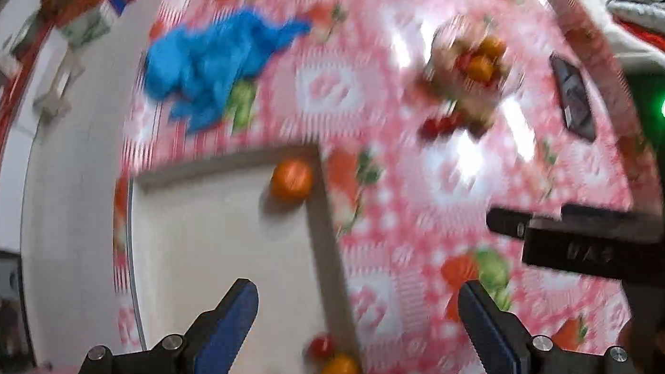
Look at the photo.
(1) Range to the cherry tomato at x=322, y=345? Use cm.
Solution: 23.7 centimetres
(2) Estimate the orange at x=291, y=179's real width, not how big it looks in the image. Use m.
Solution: 0.038 metres
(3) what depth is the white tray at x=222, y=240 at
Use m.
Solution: 0.264 metres
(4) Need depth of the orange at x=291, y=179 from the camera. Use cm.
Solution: 25.6 centimetres
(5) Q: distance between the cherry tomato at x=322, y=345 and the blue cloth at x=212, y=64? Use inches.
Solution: 12.6 inches
